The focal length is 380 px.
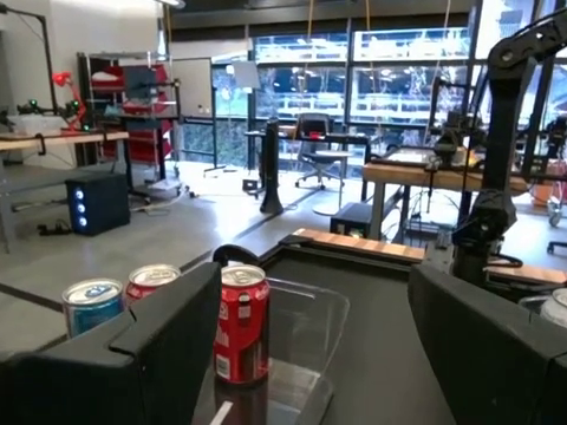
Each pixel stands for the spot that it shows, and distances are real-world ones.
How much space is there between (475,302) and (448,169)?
6.622 ft

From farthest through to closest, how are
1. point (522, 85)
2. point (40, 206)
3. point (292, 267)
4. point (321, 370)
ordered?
point (40, 206)
point (292, 267)
point (522, 85)
point (321, 370)

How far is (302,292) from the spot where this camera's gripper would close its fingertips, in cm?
35.0

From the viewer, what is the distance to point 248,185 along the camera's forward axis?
13.831 feet

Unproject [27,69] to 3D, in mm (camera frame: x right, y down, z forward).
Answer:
(-2505, -1405, 3714)

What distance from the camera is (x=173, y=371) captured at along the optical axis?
0.072 meters

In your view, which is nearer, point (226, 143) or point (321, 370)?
point (321, 370)

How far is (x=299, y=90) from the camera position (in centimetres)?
477.1

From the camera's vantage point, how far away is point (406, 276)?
705 mm

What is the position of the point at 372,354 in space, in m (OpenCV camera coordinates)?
(0.115, 0.184, 0.491)

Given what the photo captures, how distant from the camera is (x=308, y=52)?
465.2 cm

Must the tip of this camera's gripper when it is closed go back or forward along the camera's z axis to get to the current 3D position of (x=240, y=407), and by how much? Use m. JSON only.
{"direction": "forward", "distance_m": 0.288}

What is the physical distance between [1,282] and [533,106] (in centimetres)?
325.2

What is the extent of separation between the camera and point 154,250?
9.155ft

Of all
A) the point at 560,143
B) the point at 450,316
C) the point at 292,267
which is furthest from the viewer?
the point at 560,143

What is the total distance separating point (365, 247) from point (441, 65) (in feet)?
13.086

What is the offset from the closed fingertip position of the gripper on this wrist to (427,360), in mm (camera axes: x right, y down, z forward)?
(171, 167, 369)

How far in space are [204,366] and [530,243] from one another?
361.7cm

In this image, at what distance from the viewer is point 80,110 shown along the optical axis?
129.85 inches

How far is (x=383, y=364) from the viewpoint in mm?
473

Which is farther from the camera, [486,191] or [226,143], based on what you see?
[226,143]

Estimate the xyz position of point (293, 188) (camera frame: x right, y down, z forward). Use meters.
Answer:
(0.114, -0.280, 4.439)

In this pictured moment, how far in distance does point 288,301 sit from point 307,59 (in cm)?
466.7

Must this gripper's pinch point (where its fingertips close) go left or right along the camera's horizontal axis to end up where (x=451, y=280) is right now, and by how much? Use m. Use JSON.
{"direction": "right", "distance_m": 0.031}

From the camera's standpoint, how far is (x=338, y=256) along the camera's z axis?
784 mm

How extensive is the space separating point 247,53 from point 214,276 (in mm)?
5251
